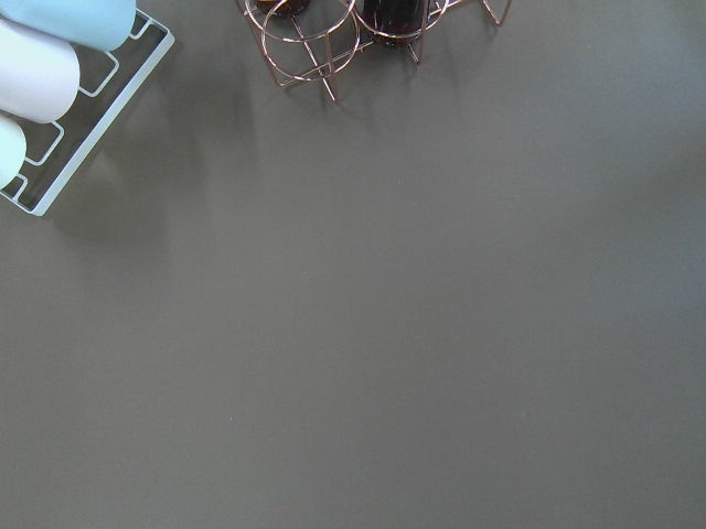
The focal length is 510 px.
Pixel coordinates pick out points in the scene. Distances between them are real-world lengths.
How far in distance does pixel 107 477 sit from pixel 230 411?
0.405ft

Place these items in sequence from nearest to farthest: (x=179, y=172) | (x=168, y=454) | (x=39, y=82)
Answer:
(x=39, y=82), (x=168, y=454), (x=179, y=172)

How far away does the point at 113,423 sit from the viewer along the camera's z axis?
0.462 m

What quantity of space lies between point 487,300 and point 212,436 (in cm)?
27.2

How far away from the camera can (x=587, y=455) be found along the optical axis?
0.432 metres

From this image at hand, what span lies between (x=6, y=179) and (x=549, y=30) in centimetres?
50.1

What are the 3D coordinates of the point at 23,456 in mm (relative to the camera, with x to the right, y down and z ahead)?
(-299, 172, 462)

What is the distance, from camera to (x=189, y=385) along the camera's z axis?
46.3 cm

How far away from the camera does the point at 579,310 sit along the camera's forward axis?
1.479 feet

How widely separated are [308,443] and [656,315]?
32.4 cm

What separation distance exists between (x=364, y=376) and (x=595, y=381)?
198mm

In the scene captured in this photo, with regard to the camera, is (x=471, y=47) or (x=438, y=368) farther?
(x=471, y=47)

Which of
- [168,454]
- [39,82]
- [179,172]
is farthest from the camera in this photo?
[179,172]

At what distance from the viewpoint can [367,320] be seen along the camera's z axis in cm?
46.1

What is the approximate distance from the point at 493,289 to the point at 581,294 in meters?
0.077

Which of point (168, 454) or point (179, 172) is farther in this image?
point (179, 172)

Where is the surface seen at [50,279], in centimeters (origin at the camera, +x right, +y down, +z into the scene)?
(-28.8, 1.1, 48.6)

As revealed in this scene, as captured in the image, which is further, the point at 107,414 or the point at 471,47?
the point at 471,47

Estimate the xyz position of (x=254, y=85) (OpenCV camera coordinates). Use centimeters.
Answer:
(-9.7, -17.9, 50.4)

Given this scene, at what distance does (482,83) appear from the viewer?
489 millimetres

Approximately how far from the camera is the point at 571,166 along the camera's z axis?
47.1cm

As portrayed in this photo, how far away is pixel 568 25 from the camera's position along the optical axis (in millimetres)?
493

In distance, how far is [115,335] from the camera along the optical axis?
0.474 meters
